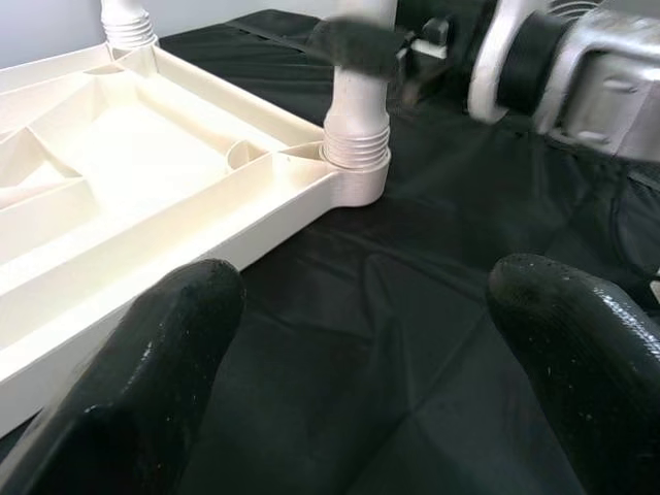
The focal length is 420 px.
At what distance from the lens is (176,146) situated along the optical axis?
346mm

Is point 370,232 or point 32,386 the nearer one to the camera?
point 32,386

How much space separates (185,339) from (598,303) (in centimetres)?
6.8

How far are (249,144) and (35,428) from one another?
279mm

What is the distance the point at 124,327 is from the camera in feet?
0.215

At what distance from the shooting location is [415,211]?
30.1 centimetres

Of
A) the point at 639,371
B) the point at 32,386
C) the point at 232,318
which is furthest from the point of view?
the point at 32,386

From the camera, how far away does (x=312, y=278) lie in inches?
9.99

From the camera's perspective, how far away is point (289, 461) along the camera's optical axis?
17.9 centimetres

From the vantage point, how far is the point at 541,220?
0.299 m

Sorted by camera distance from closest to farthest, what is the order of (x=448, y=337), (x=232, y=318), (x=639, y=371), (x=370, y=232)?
(x=639, y=371)
(x=232, y=318)
(x=448, y=337)
(x=370, y=232)

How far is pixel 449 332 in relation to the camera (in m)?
0.226

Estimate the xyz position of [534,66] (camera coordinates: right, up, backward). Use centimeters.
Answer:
(8.8, 8.0, -18.3)

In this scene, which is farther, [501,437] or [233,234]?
[233,234]

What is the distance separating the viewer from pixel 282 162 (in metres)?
0.301

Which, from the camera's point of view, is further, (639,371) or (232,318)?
(232,318)

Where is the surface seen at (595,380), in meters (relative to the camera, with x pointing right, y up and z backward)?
(0.040, -0.020, -0.064)

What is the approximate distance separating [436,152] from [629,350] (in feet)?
1.037

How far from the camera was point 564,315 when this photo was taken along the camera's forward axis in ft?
0.236

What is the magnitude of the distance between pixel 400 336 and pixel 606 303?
6.44 inches

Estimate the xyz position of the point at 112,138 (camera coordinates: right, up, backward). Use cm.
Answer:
(-19.1, 9.4, -35.9)

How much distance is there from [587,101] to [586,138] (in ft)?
0.054

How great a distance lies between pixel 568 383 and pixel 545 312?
0.041ft
